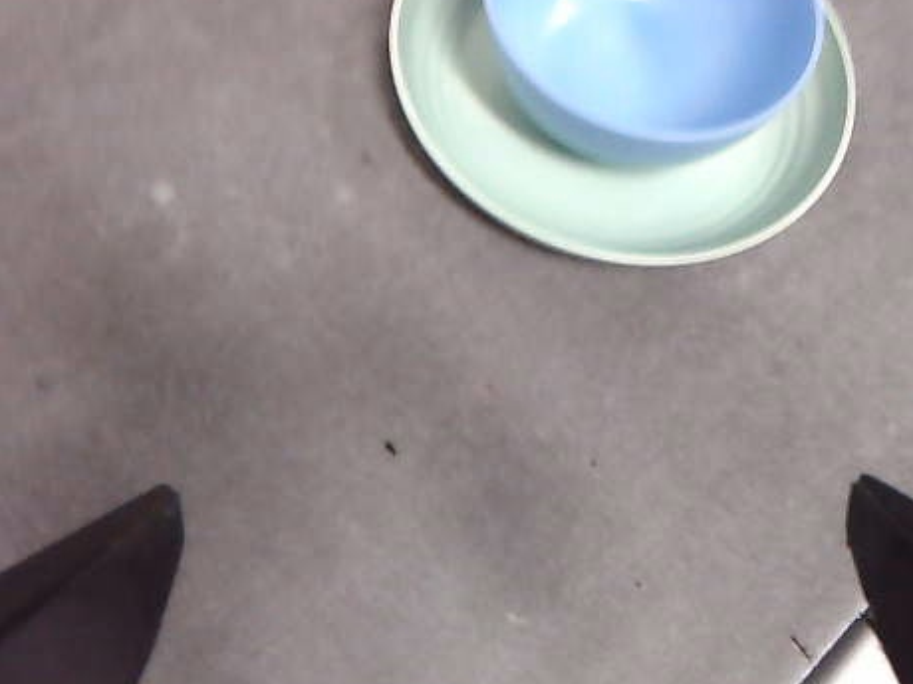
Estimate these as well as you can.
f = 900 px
Relative to the end effector, the plate at (661, 213) falls on the right.
To touch the bowl at (650, 6), the robot must shift its gripper 5.9 centimeters to the right, 4.8 centimeters up and 33.0 centimeters forward.
The camera depth at the plate at (661, 213) is 37.4 centimeters.
